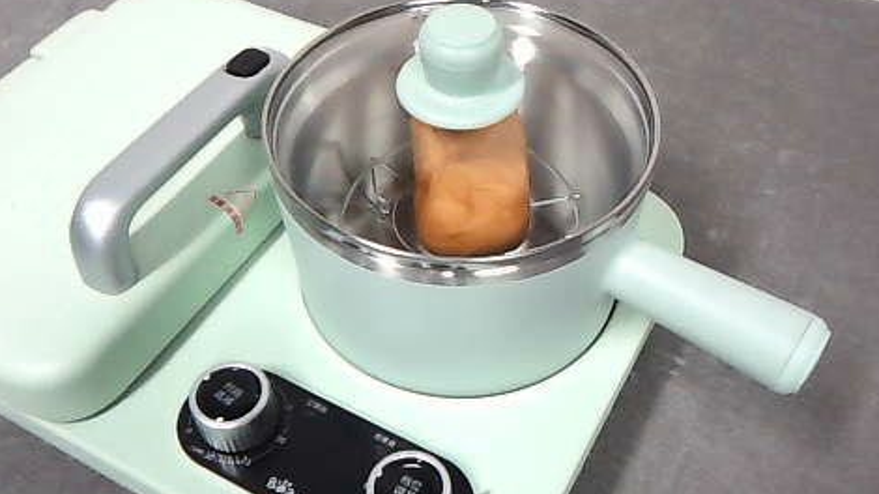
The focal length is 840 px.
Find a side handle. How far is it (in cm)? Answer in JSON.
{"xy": [232, 90], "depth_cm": 37.8}
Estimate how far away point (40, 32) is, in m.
0.621
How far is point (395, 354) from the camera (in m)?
0.350
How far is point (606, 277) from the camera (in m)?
0.334
